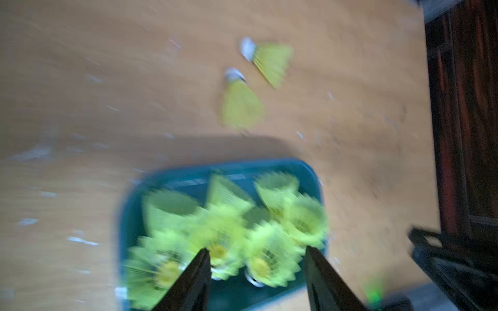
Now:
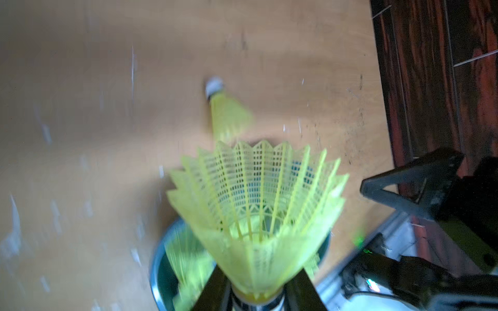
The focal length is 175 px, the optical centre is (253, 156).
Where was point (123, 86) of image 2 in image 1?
[159, 59]
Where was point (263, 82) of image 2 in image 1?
[285, 85]
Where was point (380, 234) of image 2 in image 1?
[408, 301]
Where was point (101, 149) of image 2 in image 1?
[127, 101]
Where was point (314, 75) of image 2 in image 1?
[344, 92]
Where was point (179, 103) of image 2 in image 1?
[200, 83]
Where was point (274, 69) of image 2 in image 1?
[300, 76]
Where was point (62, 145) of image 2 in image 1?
[101, 90]
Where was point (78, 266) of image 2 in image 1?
[78, 190]
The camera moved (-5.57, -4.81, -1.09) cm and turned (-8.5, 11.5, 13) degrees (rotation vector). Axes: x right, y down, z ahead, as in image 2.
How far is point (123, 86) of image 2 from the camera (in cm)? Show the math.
Match in image 1: (159, 59)
Lens distortion: small, but non-square pixels can throw off triangulation
Estimated depth ≈ 21.0 cm
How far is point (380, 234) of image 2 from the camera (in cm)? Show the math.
Match in image 1: (408, 301)
Lens distortion: small, but non-square pixels can throw off triangulation
Estimated depth ≈ 49.5 cm
